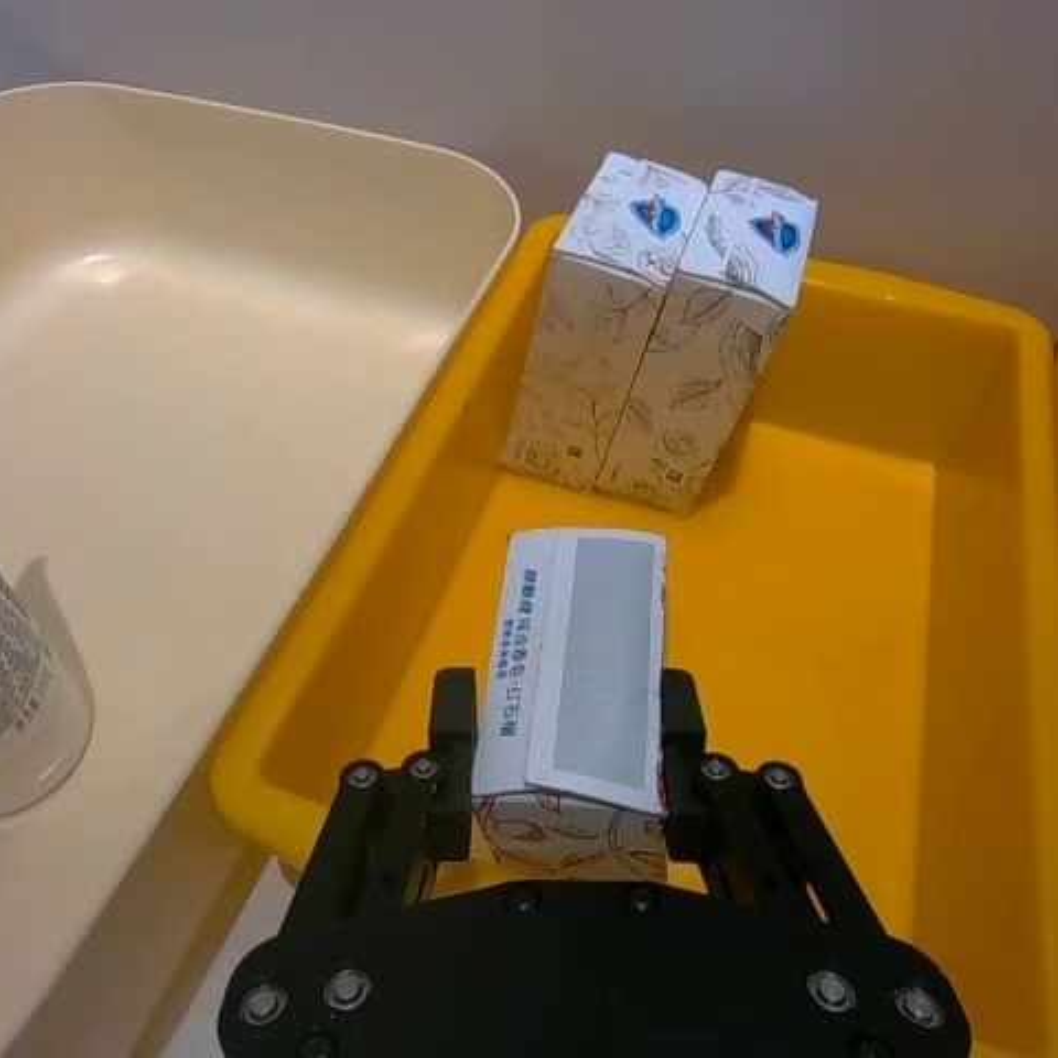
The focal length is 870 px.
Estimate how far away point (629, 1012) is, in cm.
10.6
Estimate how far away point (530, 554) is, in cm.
17.2
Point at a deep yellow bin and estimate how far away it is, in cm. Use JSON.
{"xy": [867, 578], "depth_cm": 30.4}
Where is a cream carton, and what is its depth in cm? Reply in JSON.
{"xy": [735, 287], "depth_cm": 24.1}
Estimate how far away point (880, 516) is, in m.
0.321
